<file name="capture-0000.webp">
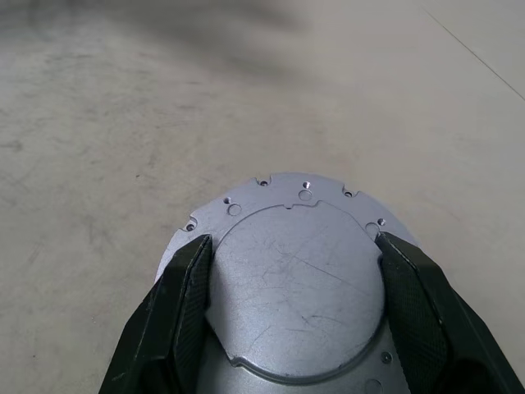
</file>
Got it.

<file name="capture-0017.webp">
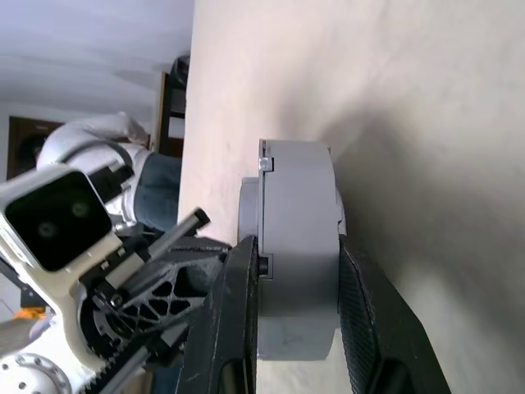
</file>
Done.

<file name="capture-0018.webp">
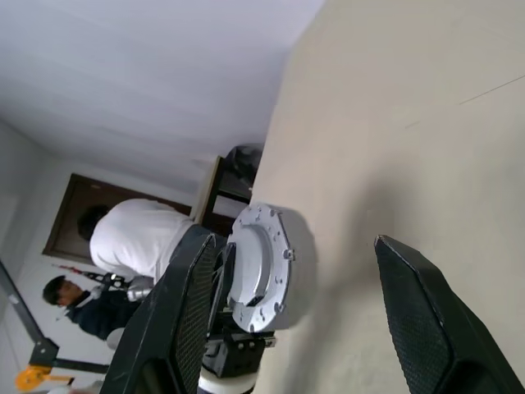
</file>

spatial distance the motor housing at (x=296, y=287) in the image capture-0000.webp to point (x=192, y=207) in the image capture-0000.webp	0.06 metres
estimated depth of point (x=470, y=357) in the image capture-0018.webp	0.06 metres
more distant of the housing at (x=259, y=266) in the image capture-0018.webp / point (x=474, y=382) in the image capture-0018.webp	the housing at (x=259, y=266) in the image capture-0018.webp
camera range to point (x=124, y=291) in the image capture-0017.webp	0.14 metres
